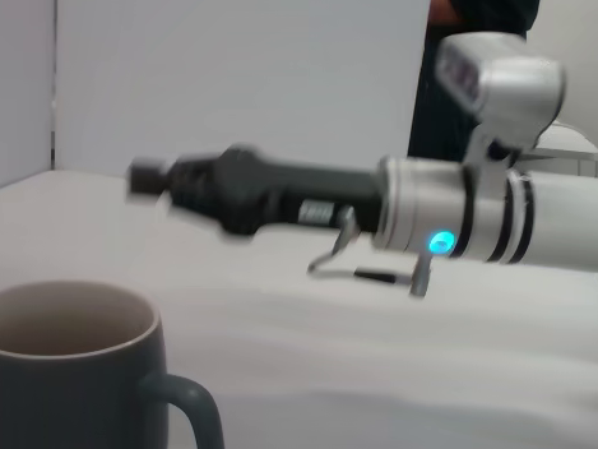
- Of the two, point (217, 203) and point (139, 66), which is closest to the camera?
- point (217, 203)
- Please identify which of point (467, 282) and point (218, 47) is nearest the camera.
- point (467, 282)
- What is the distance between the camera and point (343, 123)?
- approximately 80.6 cm
